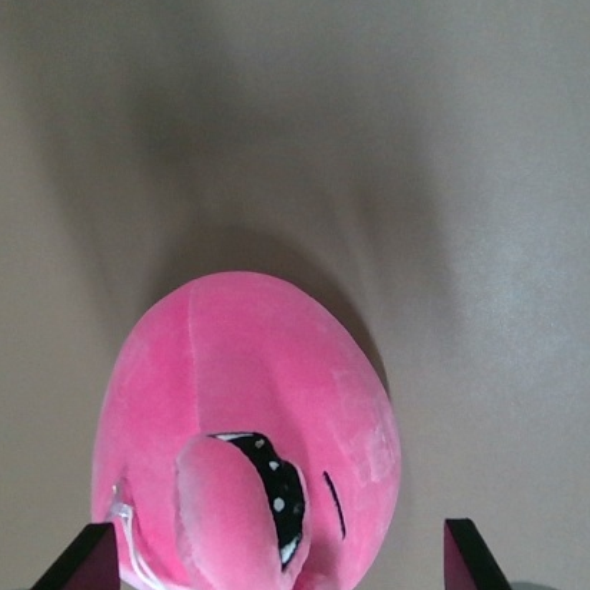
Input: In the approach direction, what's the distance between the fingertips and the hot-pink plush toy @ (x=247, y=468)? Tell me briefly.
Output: The gripper's remaining advance to be level with the hot-pink plush toy @ (x=247, y=468) is 1.3 centimetres.
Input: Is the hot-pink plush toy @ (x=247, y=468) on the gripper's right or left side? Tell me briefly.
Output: Compared with the jaws, the hot-pink plush toy @ (x=247, y=468) is off to the left.
